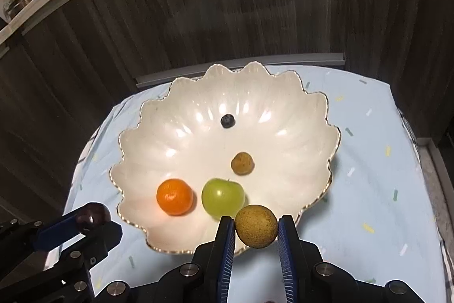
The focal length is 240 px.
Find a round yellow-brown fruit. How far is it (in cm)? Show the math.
Pixel: (255, 225)
Edge pixels: (256, 204), (256, 248)
Size in the image = 248 - 204 = 44 px
Physical size ~ 2.2 cm
Depth = focal length * physical size / size in the image = 240 * 2.2 / 44 = 12.0 cm
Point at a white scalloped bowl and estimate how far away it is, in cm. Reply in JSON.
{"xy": [291, 132], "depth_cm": 33.5}
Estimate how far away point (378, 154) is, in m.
0.301
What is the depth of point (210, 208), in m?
0.259
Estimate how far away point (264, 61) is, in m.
0.572
